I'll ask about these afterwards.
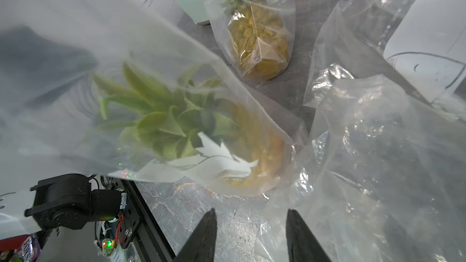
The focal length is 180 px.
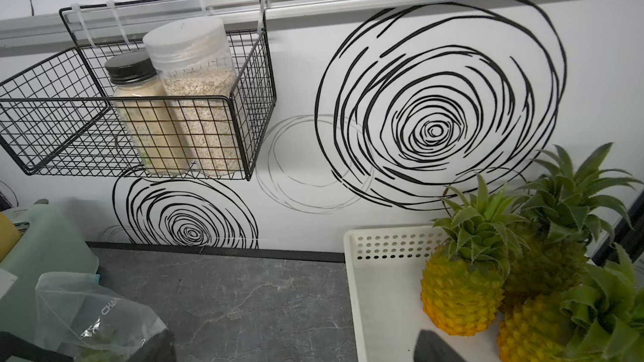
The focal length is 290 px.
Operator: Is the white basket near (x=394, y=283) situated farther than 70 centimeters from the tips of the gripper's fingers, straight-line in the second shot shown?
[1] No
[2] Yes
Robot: [1]
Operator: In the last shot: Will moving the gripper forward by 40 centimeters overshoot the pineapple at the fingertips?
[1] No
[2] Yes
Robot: [2]
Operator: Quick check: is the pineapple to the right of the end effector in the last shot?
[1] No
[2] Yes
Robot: [2]
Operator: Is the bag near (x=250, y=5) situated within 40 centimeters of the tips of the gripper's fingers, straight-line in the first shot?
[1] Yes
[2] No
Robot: [1]
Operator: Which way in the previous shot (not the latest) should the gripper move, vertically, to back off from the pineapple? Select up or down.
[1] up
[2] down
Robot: [2]
